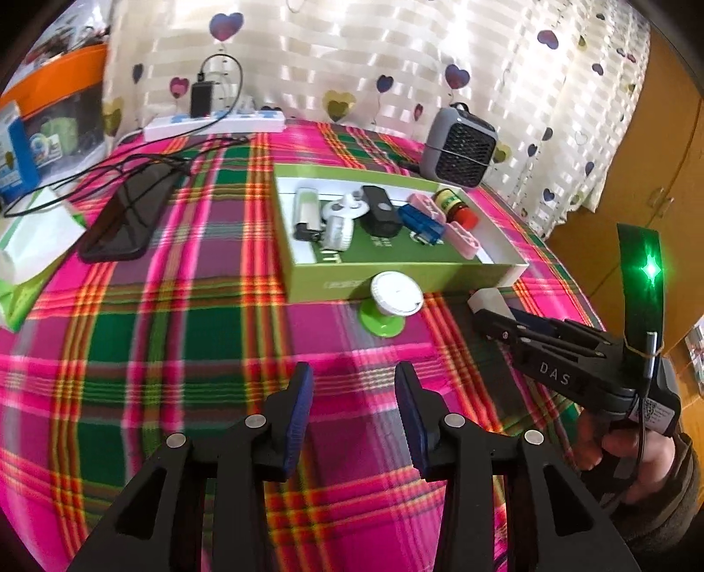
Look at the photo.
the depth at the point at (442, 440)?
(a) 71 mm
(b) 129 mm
(a)
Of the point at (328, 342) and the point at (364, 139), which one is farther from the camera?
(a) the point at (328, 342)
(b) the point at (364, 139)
(b)
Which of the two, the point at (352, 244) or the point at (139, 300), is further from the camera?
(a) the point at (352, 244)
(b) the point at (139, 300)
(a)
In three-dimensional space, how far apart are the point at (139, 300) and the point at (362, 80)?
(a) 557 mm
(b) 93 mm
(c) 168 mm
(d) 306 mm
(a)
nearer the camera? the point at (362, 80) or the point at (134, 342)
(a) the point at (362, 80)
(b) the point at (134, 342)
(b)
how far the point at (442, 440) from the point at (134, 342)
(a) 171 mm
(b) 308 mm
(a)
